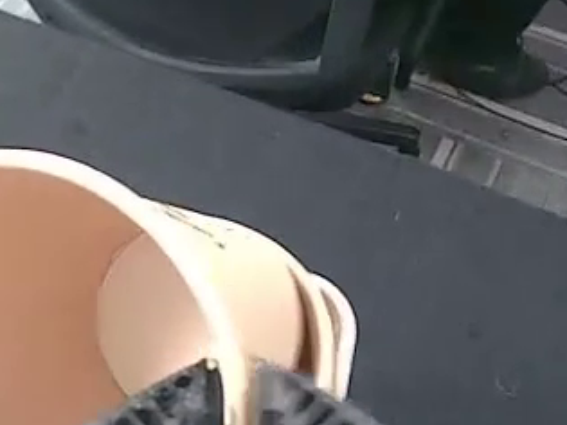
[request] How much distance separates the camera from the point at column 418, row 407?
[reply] around 14 inches
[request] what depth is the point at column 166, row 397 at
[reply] around 5 inches
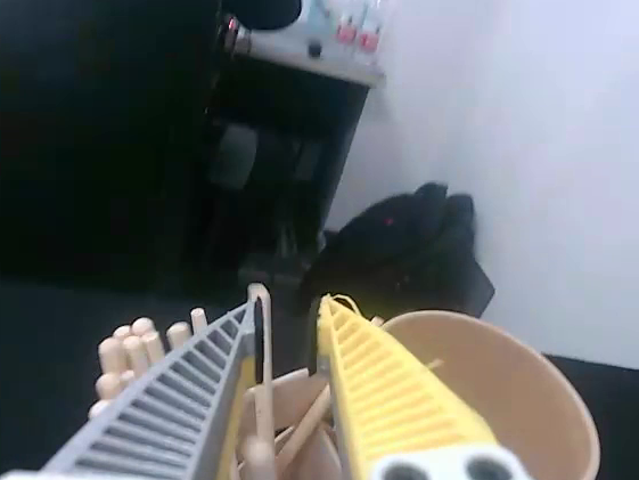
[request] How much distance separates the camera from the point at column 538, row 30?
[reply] around 38 inches
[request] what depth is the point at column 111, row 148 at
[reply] around 25 inches
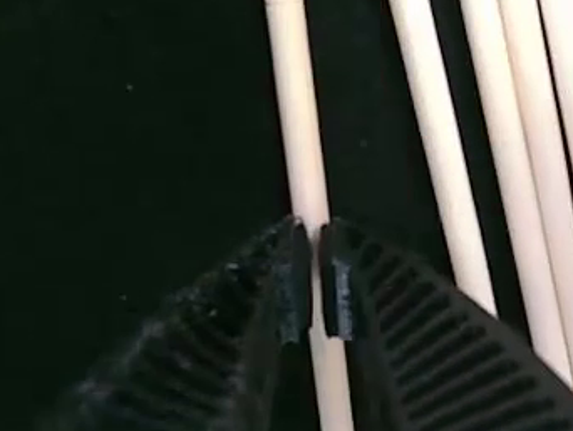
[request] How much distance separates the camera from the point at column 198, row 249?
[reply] around 5 inches
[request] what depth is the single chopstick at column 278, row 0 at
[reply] around 4 inches
